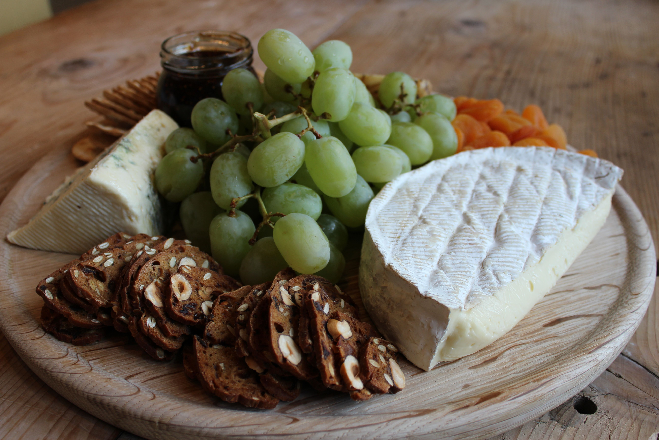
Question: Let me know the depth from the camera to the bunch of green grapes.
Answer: The camera is 28.5 cm from the bunch of green grapes.

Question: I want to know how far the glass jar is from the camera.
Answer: Close to 35.4 cm.

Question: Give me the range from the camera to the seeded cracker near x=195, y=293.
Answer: That's 26.6 cm.

